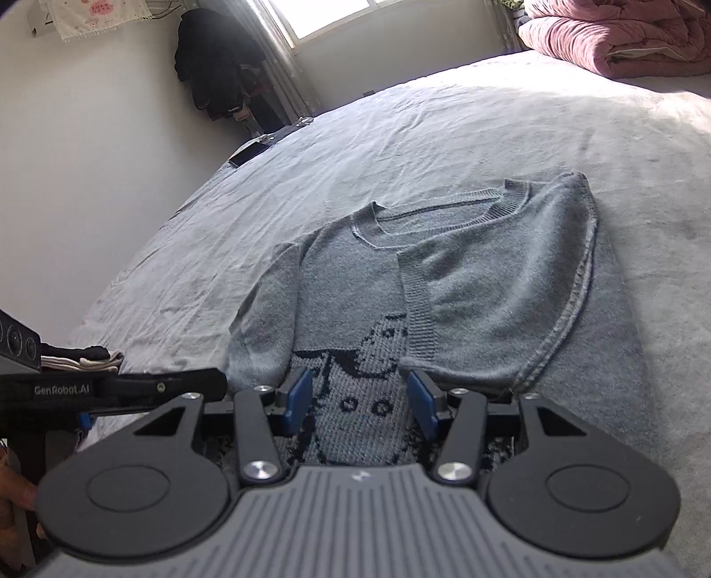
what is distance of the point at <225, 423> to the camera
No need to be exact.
About 3 inches.
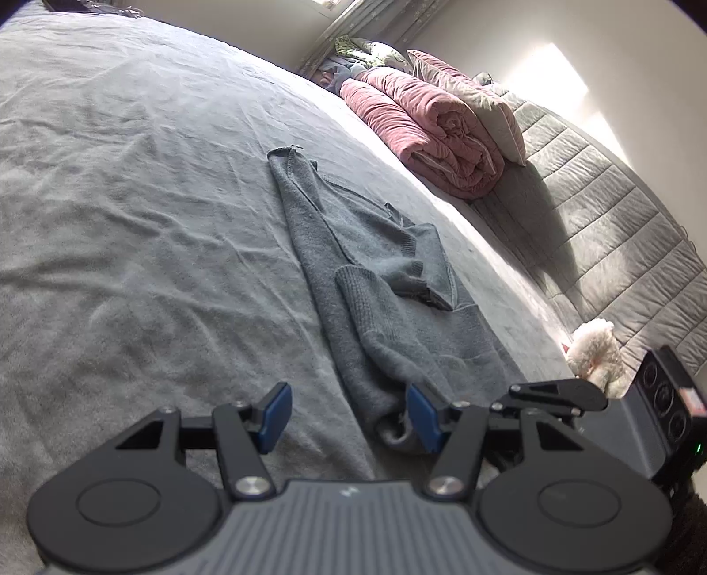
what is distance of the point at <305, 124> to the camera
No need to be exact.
About 24 inches.
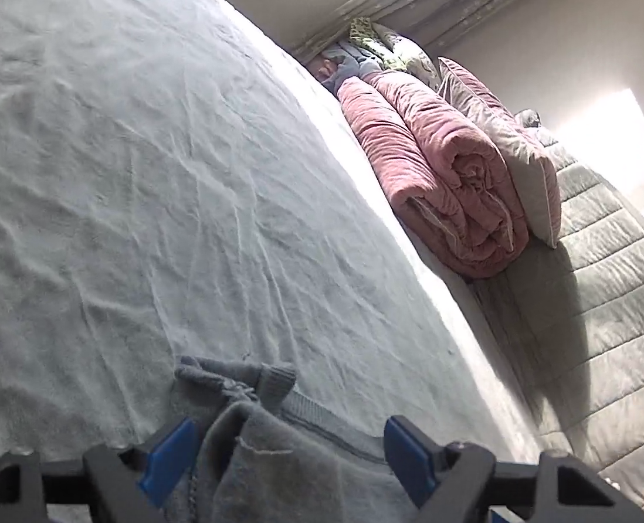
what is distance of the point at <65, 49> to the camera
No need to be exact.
About 12 inches.
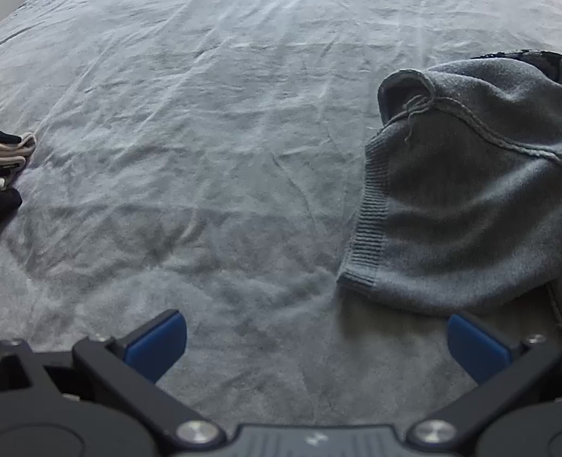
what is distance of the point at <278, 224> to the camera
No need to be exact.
About 11 inches.
